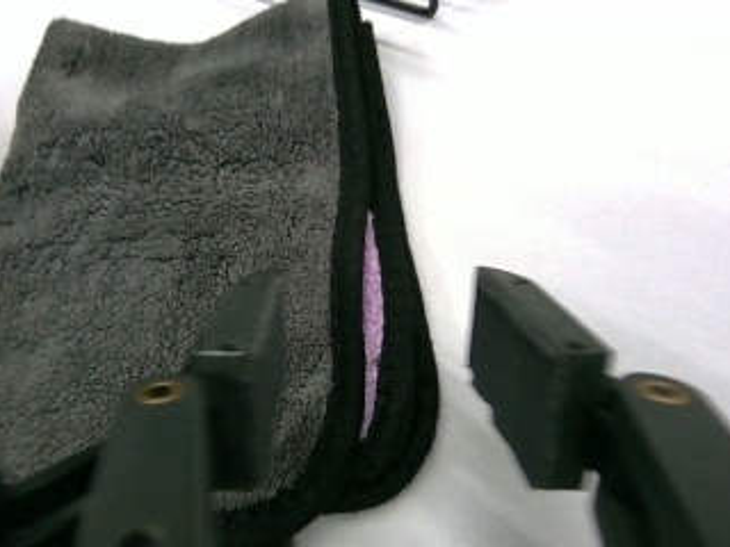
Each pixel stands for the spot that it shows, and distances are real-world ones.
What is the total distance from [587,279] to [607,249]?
0.013 m

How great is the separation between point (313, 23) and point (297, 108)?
44 mm

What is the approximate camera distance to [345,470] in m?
0.117

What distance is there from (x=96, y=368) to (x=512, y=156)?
15.1 cm

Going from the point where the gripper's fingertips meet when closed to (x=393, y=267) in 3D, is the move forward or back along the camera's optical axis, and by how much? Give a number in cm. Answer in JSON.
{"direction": "forward", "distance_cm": 3.6}

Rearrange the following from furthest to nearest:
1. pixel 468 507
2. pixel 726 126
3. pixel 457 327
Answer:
pixel 726 126 → pixel 457 327 → pixel 468 507

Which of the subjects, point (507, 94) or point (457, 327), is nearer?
point (457, 327)

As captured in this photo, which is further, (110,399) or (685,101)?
(685,101)

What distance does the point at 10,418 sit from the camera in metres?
0.123

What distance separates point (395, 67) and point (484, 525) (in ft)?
0.602

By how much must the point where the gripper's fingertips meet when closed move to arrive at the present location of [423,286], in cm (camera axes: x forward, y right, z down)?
(4.1, 1.6, -0.3)

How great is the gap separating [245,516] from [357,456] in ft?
0.105

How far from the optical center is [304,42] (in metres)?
0.203

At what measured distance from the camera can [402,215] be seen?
0.167m

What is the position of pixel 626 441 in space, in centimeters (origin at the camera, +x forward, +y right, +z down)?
(6.3, 3.2, 2.1)

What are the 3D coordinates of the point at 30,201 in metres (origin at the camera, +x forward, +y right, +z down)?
(0.183, -0.129, -0.028)

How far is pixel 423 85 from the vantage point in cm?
21.0

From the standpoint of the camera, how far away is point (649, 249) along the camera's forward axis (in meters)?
0.149

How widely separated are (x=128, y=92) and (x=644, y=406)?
0.224m

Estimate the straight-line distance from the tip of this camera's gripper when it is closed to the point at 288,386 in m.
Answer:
0.028

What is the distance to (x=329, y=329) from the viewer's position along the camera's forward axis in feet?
0.442

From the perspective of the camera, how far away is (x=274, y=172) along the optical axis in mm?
176

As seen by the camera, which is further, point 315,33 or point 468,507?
point 315,33

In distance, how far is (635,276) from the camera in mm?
145

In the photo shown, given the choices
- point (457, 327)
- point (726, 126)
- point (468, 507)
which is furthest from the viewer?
point (726, 126)

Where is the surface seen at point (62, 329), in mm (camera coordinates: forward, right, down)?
(151, -96, 18)

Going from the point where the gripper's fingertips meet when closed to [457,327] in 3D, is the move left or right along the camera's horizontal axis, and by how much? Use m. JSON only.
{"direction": "right", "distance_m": 0.024}
